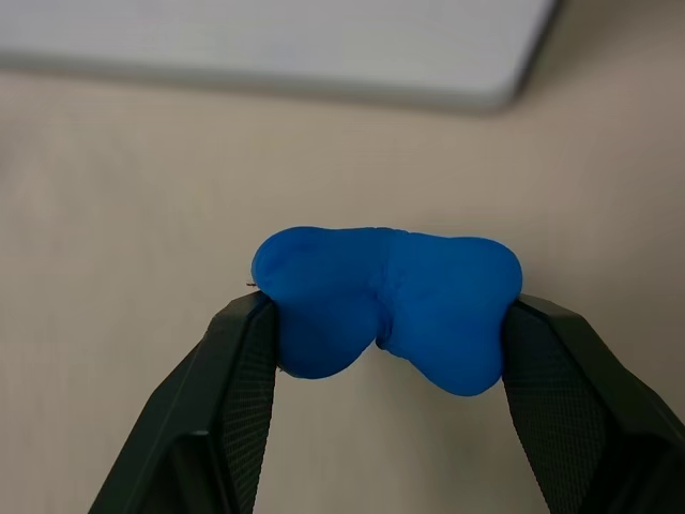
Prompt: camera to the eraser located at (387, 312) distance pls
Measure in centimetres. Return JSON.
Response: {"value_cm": 9.3}

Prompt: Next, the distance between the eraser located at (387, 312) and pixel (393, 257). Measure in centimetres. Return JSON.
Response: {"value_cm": 1.2}

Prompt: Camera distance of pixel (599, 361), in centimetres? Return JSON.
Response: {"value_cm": 6.8}

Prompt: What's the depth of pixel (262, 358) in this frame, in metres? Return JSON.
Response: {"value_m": 0.080}

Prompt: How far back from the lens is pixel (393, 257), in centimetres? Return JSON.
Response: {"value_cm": 9.5}

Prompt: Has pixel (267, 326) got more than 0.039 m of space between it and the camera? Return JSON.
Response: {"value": true}

